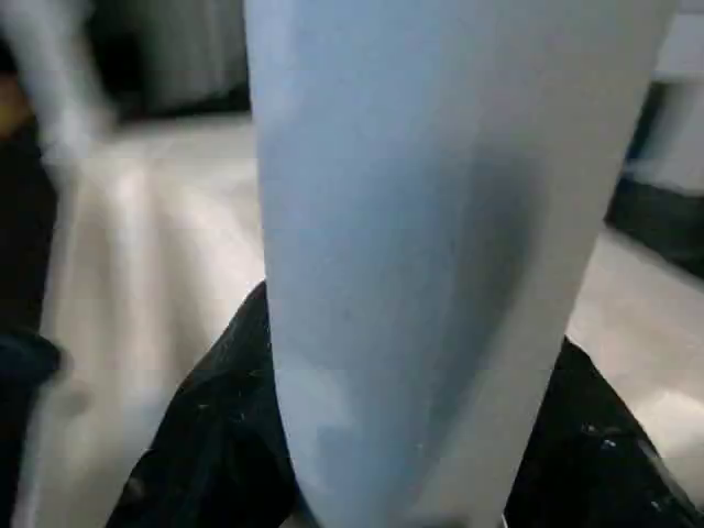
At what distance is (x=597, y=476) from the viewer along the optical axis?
62mm
